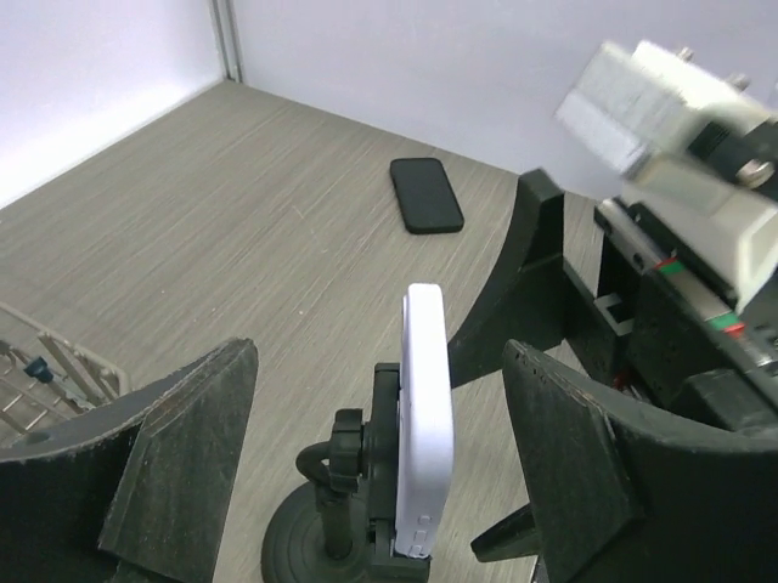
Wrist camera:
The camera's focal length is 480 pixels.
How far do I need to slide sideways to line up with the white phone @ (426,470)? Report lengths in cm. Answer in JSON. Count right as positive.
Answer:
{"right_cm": 1.2}
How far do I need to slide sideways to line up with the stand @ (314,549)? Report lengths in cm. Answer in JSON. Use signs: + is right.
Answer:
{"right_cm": -5.2}
